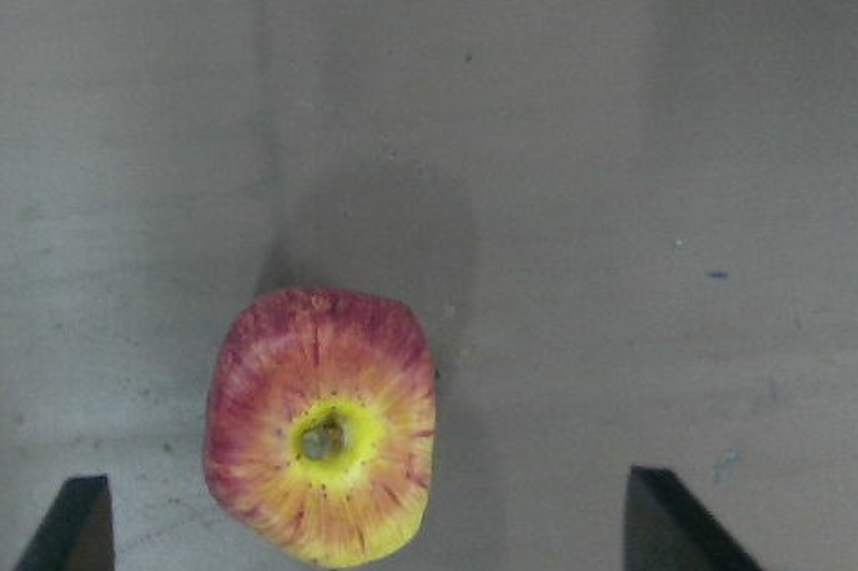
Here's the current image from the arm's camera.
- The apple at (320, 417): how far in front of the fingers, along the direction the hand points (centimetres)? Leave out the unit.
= 4.8
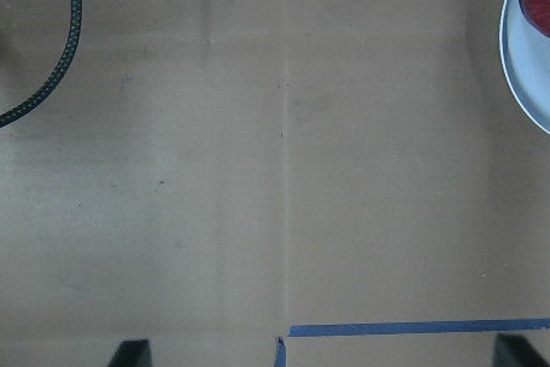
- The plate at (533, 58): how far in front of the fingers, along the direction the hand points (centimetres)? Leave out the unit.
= 27.4
